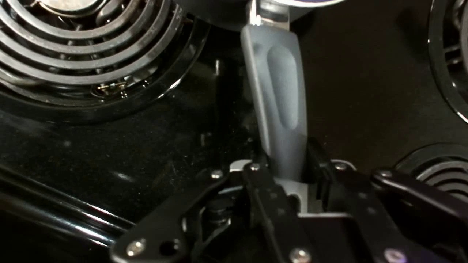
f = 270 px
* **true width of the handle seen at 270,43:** 3 cm.
